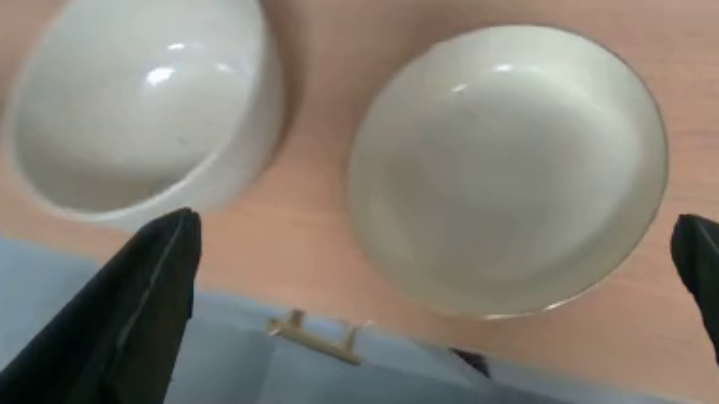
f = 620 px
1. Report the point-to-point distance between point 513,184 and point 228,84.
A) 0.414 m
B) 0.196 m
B)
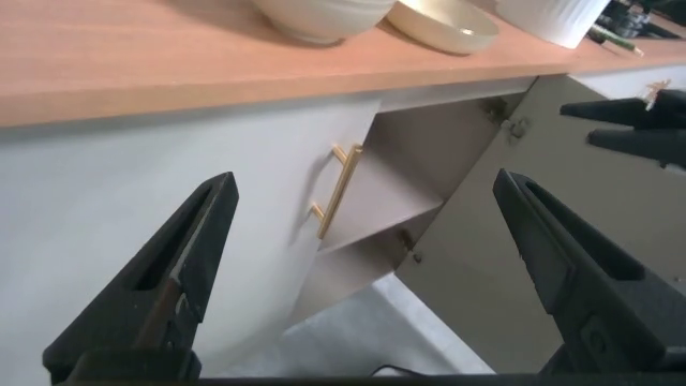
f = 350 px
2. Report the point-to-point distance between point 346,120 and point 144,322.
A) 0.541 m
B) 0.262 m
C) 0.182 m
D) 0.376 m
B)
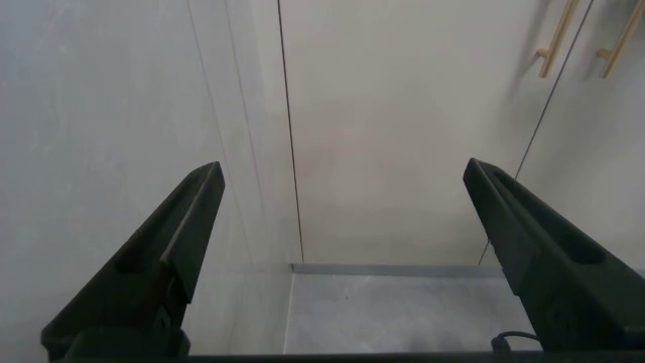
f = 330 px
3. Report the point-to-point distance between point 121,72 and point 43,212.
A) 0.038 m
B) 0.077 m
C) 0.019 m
B)
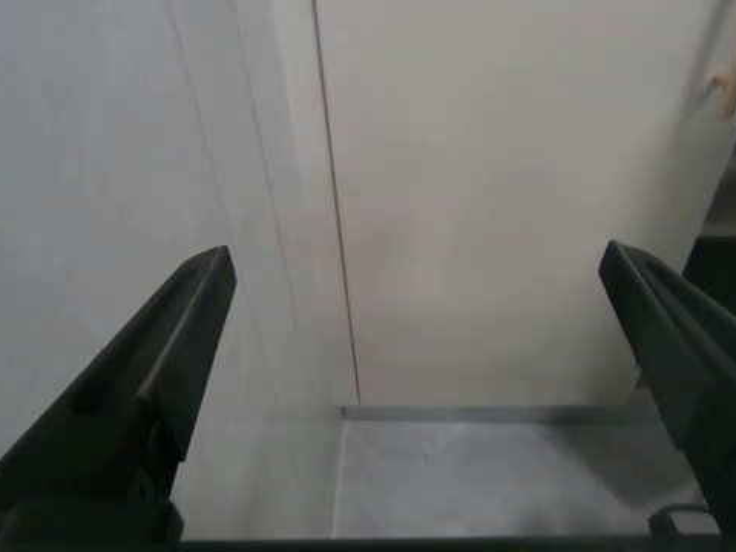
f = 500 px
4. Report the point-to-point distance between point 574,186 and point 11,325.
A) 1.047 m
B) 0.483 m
B)
